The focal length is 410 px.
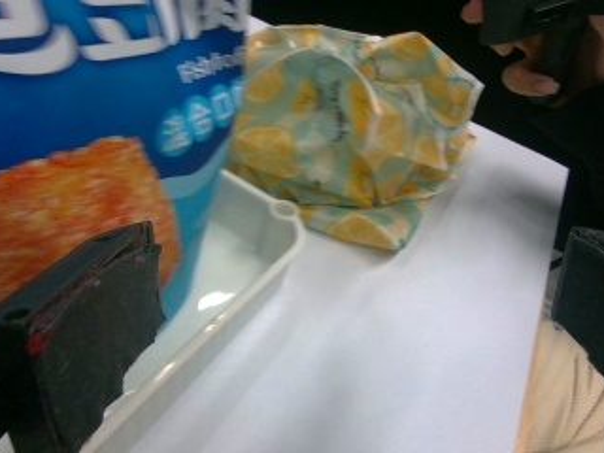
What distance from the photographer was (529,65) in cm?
27.2

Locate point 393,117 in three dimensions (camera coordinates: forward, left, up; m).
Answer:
(0.234, -0.053, 0.063)

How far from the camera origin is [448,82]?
39.4cm

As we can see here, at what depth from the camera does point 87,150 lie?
0.119 metres

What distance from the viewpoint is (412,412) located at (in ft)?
0.652

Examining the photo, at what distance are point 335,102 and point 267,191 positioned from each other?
0.272 ft

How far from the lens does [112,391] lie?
7.3 cm

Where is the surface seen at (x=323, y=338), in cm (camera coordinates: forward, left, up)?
(21.9, -1.2, -6.0)

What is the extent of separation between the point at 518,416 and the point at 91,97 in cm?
23.9

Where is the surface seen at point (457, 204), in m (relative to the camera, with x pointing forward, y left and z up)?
(0.355, -0.137, 0.019)

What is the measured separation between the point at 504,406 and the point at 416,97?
0.265 metres

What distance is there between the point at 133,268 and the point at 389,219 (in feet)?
0.699

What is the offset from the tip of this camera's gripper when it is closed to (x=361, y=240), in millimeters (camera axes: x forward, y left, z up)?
(159, -25, -2)

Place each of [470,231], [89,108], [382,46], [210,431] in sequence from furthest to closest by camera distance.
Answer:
[382,46]
[470,231]
[210,431]
[89,108]

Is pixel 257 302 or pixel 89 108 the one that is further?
pixel 257 302

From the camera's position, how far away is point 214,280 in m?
0.228

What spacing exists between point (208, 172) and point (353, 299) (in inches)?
4.77

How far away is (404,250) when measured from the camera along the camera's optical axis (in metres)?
0.290

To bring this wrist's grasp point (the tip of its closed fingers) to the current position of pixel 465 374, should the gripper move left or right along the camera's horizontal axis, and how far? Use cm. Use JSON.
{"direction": "right", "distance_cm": 7.6}

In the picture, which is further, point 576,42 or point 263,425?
point 576,42

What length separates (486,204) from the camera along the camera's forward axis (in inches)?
14.45

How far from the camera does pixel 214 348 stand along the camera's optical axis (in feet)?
0.618

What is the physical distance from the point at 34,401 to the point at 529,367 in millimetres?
255

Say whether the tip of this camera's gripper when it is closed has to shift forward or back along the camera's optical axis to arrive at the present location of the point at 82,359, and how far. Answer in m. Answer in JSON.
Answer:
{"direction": "back", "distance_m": 0.048}

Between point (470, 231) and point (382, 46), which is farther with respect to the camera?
point (382, 46)

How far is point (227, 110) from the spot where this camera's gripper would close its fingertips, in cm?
9.0

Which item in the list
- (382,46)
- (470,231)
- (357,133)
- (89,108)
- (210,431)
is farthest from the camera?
(382,46)
